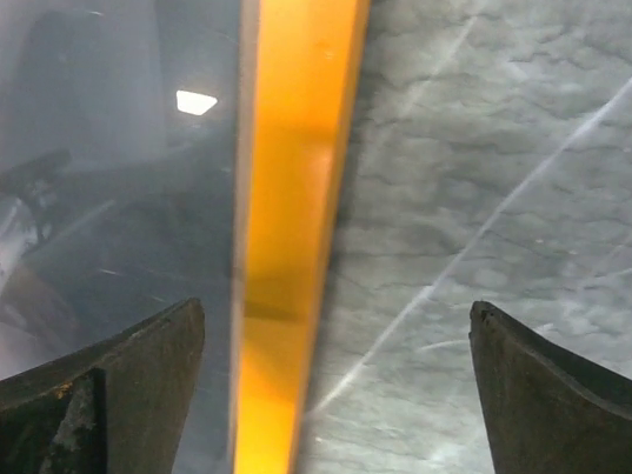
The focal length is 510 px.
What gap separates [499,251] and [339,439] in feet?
0.35

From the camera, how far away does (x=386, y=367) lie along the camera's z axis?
184mm

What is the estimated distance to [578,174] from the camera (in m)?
0.13

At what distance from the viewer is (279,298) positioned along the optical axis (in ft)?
0.54

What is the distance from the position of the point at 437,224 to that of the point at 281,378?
79 millimetres

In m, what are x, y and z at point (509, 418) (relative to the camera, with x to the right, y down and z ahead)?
(0.041, 0.038, 0.104)

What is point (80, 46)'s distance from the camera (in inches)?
5.89

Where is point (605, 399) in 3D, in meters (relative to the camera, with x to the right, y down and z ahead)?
(0.043, 0.024, 0.071)

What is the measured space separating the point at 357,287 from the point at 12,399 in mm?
108

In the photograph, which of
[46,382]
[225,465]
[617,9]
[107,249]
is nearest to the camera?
[46,382]

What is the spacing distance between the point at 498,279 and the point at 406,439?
0.08m

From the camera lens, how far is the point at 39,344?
220 millimetres

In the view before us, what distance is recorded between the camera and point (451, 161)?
0.464ft

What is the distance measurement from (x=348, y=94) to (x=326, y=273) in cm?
6.0

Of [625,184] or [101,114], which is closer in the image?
[625,184]

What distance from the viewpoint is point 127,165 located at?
0.540ft

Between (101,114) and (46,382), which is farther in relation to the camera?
(101,114)

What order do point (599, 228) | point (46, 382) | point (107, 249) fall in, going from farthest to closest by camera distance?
point (107, 249), point (599, 228), point (46, 382)

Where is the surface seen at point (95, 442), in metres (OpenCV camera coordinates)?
(-0.038, 0.035, 0.090)

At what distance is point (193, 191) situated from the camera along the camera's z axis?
0.534ft

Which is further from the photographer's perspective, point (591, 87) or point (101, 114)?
point (101, 114)

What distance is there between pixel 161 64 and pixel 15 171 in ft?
0.23

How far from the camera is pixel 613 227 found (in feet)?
0.45
